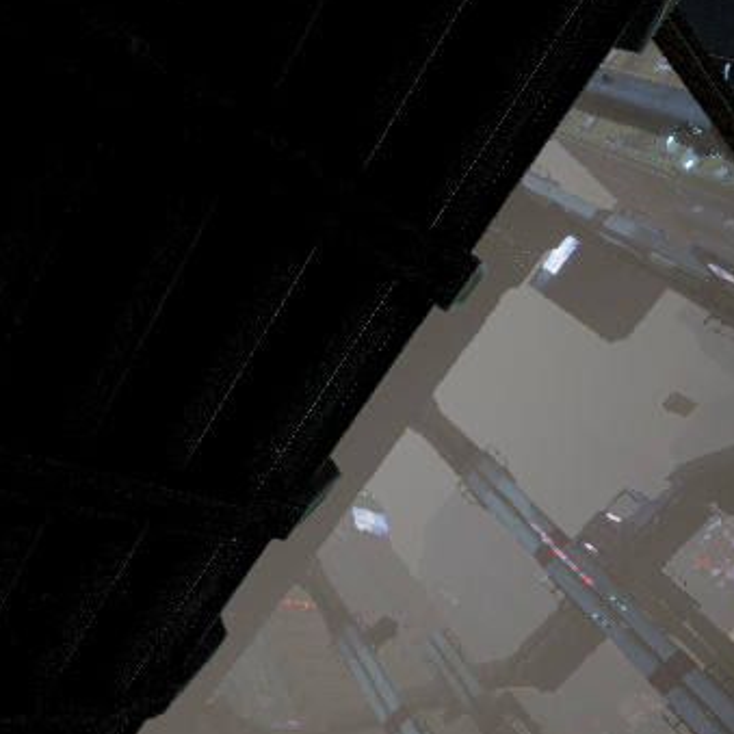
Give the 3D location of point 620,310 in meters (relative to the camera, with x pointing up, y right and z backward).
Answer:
(3.63, 18.15, -53.38)

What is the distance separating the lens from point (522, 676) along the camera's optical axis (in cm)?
5117

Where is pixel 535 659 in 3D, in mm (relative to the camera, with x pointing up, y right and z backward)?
(-22102, 12658, -50673)

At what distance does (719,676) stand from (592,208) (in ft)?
96.0

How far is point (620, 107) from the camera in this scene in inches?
945

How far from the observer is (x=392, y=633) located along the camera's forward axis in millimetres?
52071

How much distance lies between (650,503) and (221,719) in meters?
37.8

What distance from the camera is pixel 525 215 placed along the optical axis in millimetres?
43895

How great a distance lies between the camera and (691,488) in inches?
1929

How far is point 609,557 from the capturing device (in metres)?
49.1

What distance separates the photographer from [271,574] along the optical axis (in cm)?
5022

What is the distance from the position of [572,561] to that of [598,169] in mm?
46358

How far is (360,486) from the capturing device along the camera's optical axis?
49888 millimetres

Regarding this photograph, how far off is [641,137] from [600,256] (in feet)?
67.8

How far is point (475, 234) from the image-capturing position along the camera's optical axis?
3.10 m

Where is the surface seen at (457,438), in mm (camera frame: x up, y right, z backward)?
(-5054, 5998, -47181)

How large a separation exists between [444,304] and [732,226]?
193 feet
